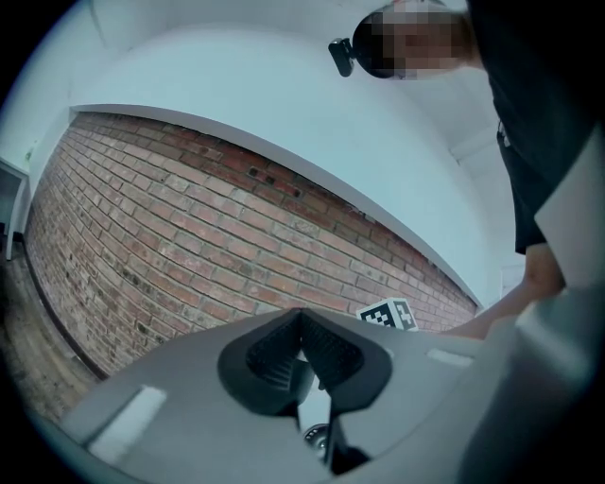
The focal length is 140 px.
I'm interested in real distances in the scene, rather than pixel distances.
Euclidean point <186, 167>–point <328, 351>:
69.0 cm.
dist point <213, 177> to point <329, 371>:
62.0 cm.
point <328, 351> distance from lens:
7.4 cm.
direct distance point <366, 237>–point <367, 206>:
15.5 cm.
distance camera to point <186, 167>:
43.8 cm.
point <213, 177> observed depth:
46.7 cm.
z offset point <367, 206> from point <329, 371>:
46.0 cm.
